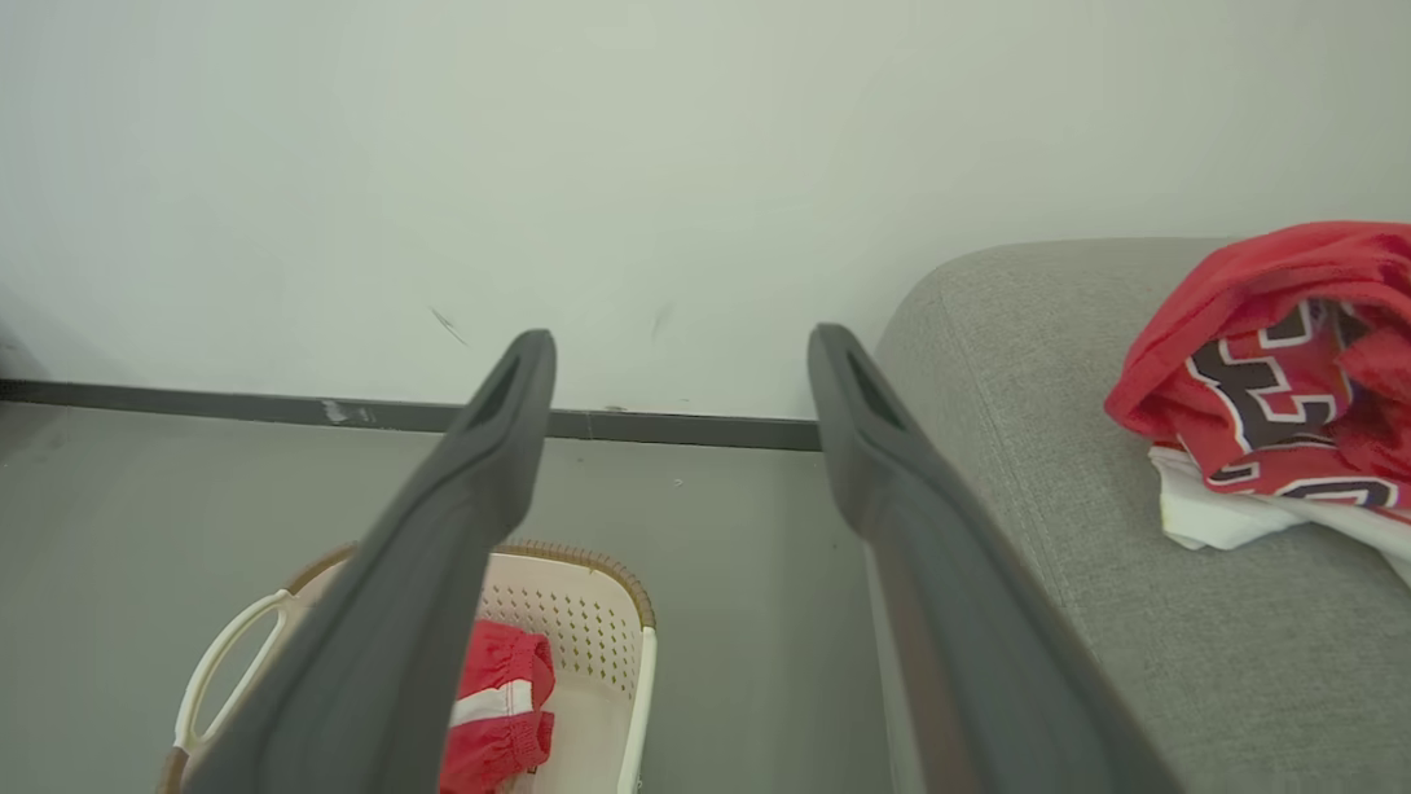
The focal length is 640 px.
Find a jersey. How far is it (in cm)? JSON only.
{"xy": [1306, 365], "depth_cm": 21.6}
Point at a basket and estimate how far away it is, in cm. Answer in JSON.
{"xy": [596, 569], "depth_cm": 47.6}
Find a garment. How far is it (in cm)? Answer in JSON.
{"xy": [499, 689], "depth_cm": 45.3}
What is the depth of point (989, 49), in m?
0.481
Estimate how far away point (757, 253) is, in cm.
61.3
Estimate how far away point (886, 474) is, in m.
0.076
